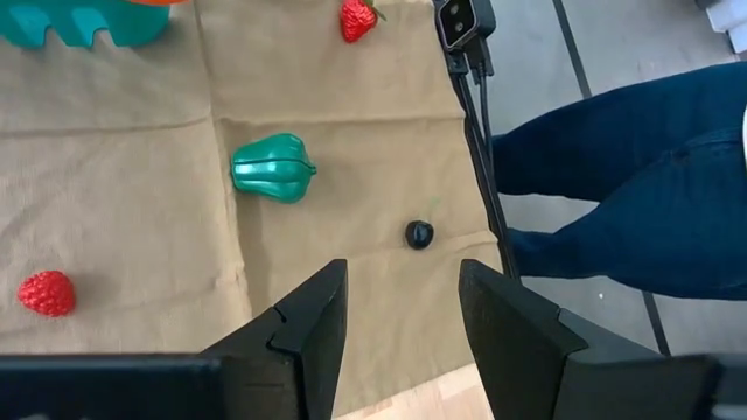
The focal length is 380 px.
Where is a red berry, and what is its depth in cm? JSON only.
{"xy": [44, 291], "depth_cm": 21.0}
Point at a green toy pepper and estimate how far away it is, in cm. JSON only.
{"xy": [273, 169], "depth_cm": 26.1}
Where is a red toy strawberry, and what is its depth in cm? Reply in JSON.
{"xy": [356, 18], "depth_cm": 32.7}
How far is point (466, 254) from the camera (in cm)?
34.8
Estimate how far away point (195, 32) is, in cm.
28.7
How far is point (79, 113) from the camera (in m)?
0.247
